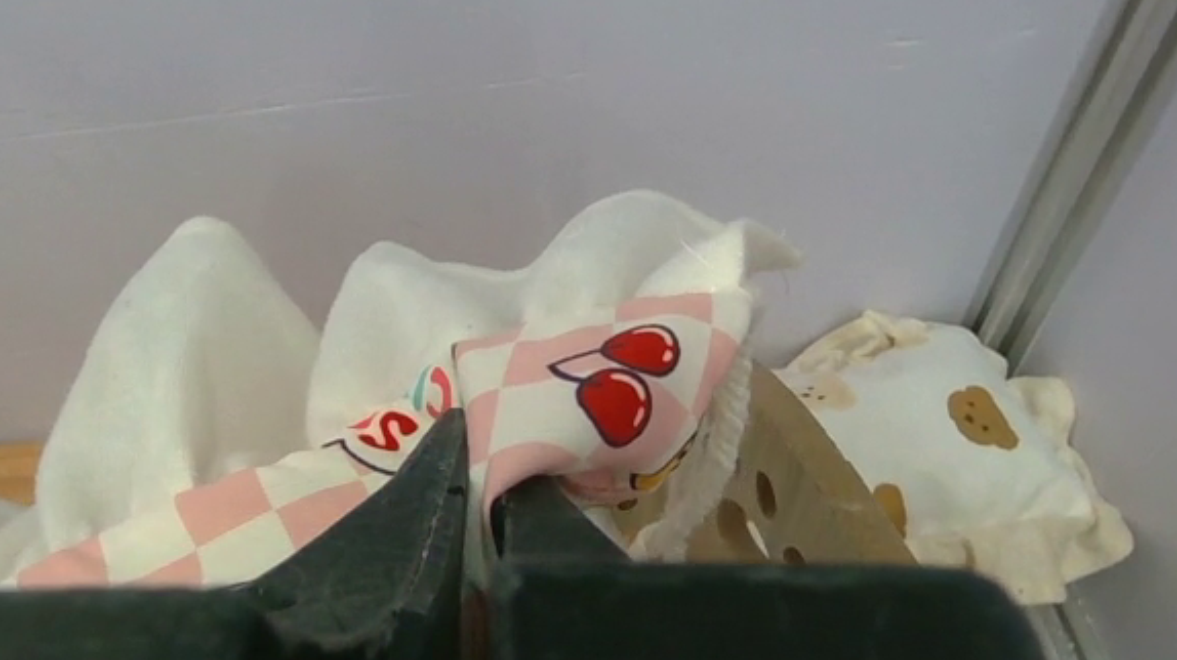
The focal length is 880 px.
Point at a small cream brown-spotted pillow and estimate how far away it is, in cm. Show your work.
Position in the image: (950, 431)
Edge pixels: (871, 311), (1071, 579)
Span in pixels = √((1071 - 871)² + (579 - 311)²) = 334 px
Physical span ≈ 18.2 cm
Distance from the camera = focal length · physical span / span in pixels = 880 · 18.2 / 334 = 48.0 cm
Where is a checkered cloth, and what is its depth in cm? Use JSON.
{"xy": [583, 394], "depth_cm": 11.6}
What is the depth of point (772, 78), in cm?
41.9
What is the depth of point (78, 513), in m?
0.170
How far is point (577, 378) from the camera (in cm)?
11.7
